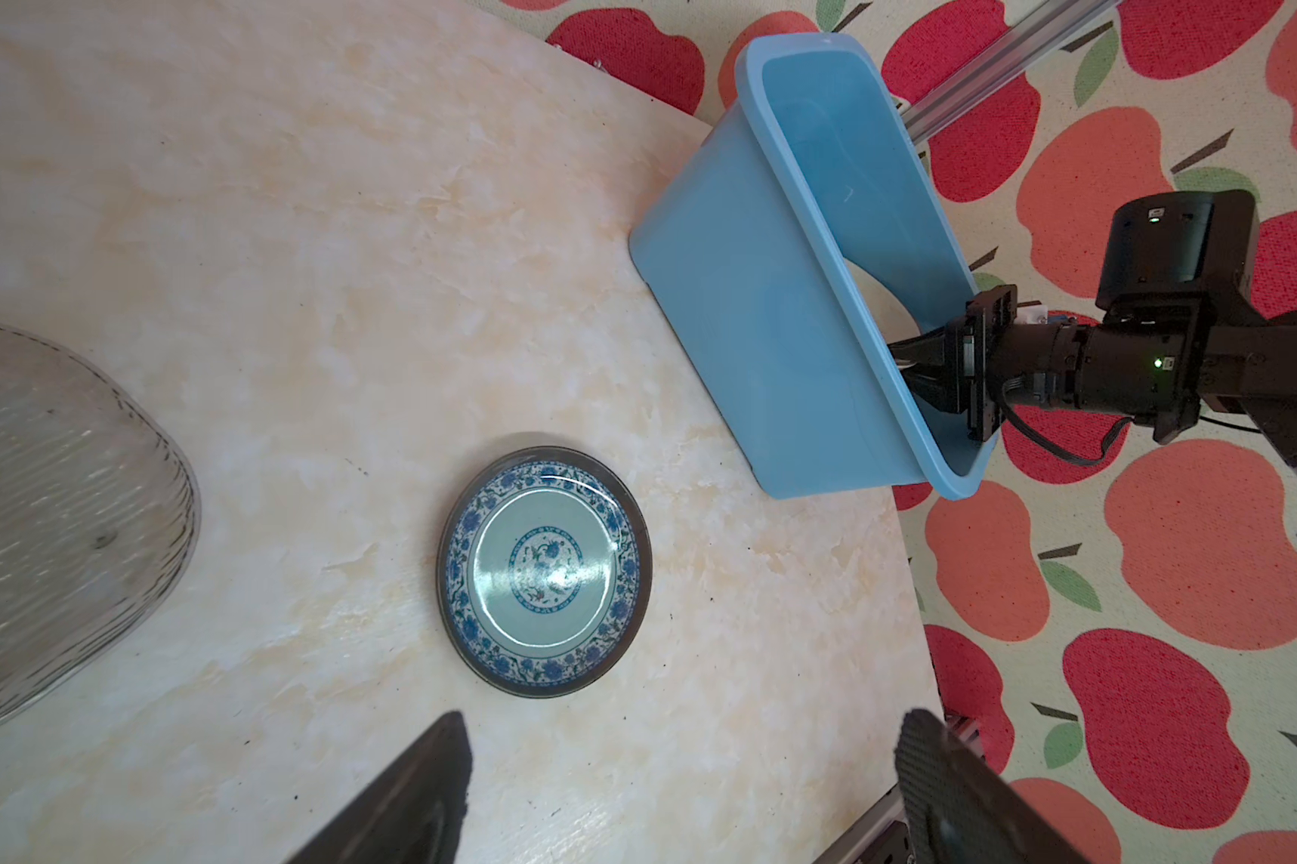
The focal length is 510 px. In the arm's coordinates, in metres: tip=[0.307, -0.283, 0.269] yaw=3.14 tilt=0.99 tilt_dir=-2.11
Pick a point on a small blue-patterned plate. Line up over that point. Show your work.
Small blue-patterned plate: at (544, 564)
Spot straight below the gripper: (399, 671)
Gap right in the picture ≈ 0.079 m
Gap up in the picture ≈ 0.060 m
Picture right, in the arm's axes = (cos(yaw), sin(yaw)) = (cos(3.14), sin(3.14)) = (-1.000, 0.002)
Picture up, in the arm's axes = (-sin(yaw), cos(yaw)) = (-0.002, -1.000)
Move = gap right · picture right + gap up · picture up = 0.079 · (-1.000, 0.002) + 0.060 · (-0.002, -1.000) = (-0.079, -0.060) m
New position = tip + move = (0.307, -0.283) + (-0.079, -0.060) = (0.228, -0.343) m
Length of the move = √((-0.079)² + (-0.060)²) = 0.099 m
Lined up to begin with (within 0.02 m)? 0.099 ≥ 0.02, so no
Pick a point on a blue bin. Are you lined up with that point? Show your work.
Blue bin: at (801, 190)
Spot straight below the gripper: (399, 671)
Gap right in the picture ≈ 0.151 m
Gap up in the picture ≈ 0.263 m
Picture right, in the arm's axes = (cos(yaw), sin(yaw)) = (cos(3.14), sin(3.14)) = (-1.000, 0.002)
Picture up, in the arm's axes = (-sin(yaw), cos(yaw)) = (-0.002, -1.000)
Move = gap right · picture right + gap up · picture up = 0.151 · (-1.000, 0.002) + 0.263 · (-0.002, -1.000) = (-0.152, -0.263) m
New position = tip + move = (0.307, -0.283) + (-0.152, -0.263) = (0.155, -0.546) m
Length of the move = √((-0.152)² + (-0.263)²) = 0.304 m
Lined up (within 0.02 m)? 0.304 ≥ 0.02, so no
